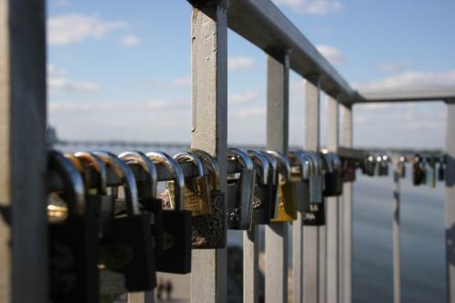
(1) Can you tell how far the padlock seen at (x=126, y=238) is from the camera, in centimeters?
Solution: 51.6
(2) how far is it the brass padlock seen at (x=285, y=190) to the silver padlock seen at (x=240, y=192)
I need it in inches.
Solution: 5.5
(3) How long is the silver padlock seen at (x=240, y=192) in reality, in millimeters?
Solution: 69
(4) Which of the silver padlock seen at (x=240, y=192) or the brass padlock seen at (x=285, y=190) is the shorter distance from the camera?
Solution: silver padlock
